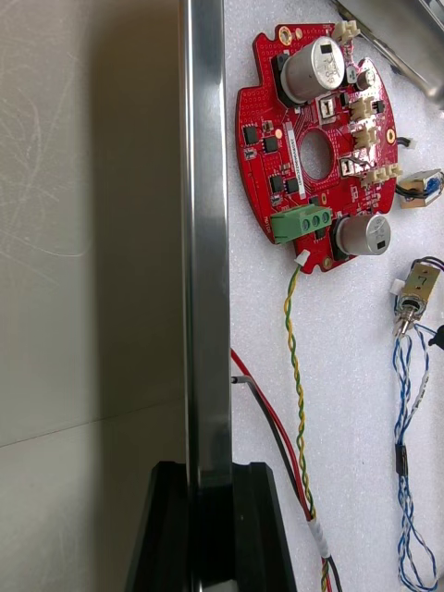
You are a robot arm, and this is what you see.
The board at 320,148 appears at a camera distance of 17.9 cm.
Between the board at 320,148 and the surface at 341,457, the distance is 16.9 cm.
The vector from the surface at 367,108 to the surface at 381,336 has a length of 13.1 cm.
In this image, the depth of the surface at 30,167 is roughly 10.8 cm.
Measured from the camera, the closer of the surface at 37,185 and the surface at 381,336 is the surface at 37,185.
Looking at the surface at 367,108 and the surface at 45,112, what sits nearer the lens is the surface at 45,112.
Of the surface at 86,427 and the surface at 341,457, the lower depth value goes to the surface at 86,427.
